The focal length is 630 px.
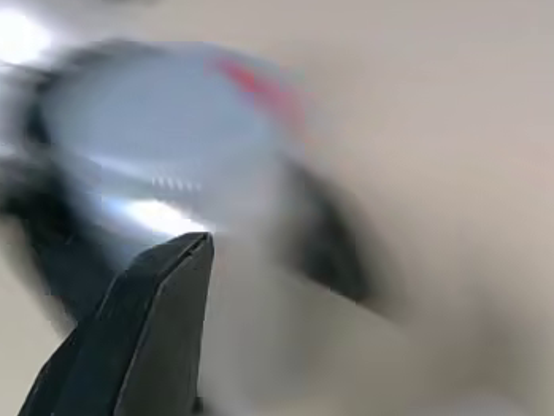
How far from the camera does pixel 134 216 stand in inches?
6.56

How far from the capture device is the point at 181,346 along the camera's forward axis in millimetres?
103

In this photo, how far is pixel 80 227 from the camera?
178 mm

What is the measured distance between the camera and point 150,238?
165mm

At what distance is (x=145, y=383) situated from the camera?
0.09 m

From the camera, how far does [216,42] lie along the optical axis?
1.620 feet

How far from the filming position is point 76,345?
0.09m

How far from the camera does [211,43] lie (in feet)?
1.62

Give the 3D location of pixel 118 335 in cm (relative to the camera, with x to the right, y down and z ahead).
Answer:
(-2.2, 1.8, 8.9)

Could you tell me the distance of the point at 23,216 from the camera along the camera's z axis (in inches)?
7.41

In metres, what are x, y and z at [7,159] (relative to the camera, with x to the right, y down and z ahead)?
(-0.078, -0.014, 0.189)

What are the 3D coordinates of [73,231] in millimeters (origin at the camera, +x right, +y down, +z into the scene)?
(-56, 6, 180)
